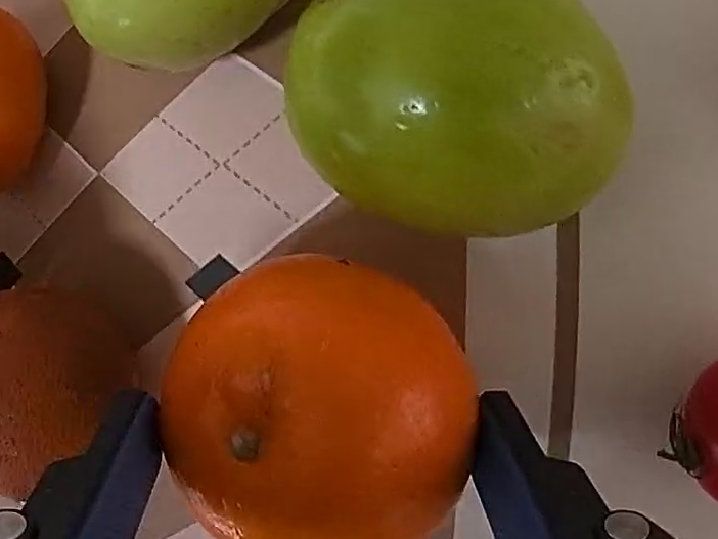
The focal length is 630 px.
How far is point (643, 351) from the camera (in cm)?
11.9
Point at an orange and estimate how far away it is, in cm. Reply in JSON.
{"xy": [319, 392], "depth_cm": 9.6}
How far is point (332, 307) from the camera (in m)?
0.102
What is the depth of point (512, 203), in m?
0.098
